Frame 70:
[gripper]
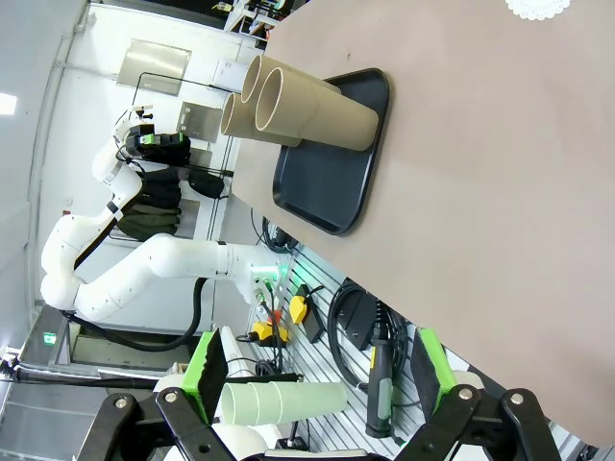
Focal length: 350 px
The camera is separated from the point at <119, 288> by 32.4 inches.
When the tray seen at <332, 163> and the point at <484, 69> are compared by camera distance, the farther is the tray seen at <332, 163>.
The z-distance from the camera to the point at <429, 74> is 15.5 inches.
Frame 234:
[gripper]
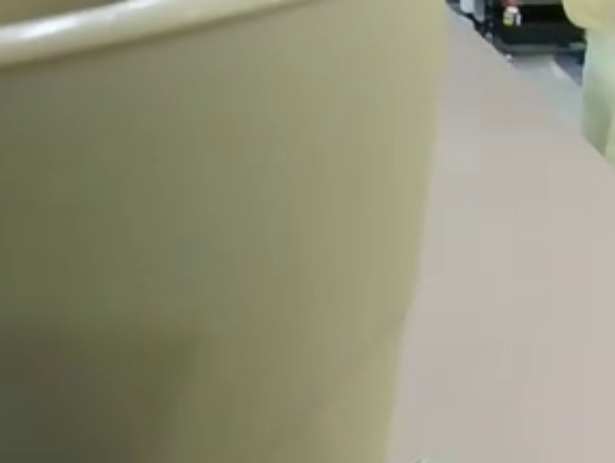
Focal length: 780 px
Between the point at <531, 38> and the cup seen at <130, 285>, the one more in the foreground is the cup seen at <130, 285>.
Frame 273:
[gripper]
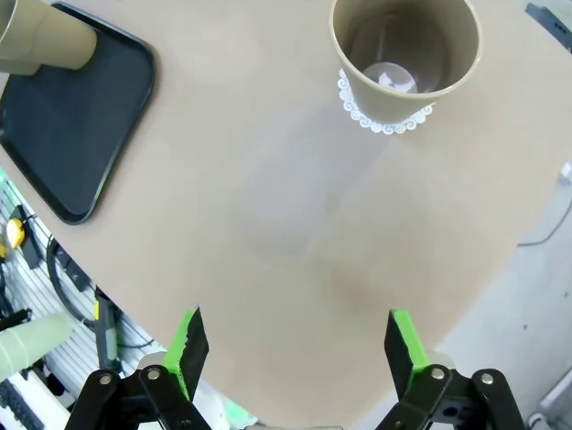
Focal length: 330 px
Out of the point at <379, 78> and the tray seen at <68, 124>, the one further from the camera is the tray seen at <68, 124>.
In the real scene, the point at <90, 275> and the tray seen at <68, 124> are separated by 8.5 inches, point to point.
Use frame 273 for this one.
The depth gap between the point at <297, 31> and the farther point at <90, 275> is 3.7 inches.
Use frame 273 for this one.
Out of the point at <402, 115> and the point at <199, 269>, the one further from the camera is the point at <199, 269>.
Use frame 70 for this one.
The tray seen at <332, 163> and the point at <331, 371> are 18.2 inches apart.
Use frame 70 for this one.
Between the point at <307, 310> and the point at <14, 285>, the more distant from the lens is the point at <14, 285>.
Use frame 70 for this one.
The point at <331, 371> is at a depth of 29.8 inches.
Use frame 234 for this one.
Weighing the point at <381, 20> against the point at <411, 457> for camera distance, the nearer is the point at <381, 20>.
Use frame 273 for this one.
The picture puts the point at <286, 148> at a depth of 13.0 inches.
